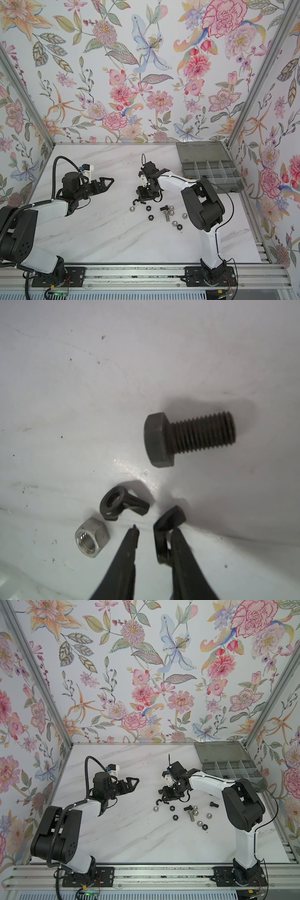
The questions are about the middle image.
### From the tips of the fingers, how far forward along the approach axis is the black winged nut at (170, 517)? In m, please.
0.009

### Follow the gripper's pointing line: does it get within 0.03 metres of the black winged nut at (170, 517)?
yes

